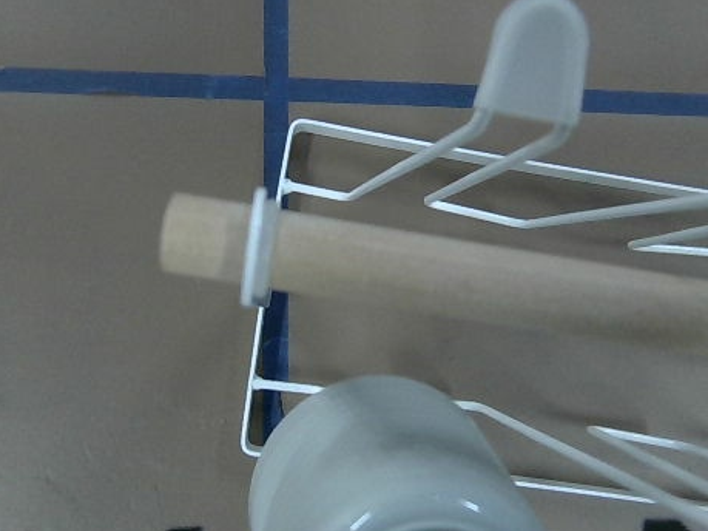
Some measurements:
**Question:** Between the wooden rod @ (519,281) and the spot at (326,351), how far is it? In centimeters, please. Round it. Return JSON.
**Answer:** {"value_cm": 17}

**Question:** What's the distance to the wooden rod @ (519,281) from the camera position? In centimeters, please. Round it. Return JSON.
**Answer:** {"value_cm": 12}

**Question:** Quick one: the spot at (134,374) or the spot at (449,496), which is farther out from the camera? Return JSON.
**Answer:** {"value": "spot at (134,374)"}

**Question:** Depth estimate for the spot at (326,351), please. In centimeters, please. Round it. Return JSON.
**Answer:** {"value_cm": 29}

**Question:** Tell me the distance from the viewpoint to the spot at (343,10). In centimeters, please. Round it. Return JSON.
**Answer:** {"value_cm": 30}

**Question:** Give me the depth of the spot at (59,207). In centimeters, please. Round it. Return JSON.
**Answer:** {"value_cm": 28}

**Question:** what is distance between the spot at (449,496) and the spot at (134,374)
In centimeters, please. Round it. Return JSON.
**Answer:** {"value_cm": 18}

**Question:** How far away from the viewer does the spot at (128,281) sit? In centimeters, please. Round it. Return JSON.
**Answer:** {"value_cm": 28}

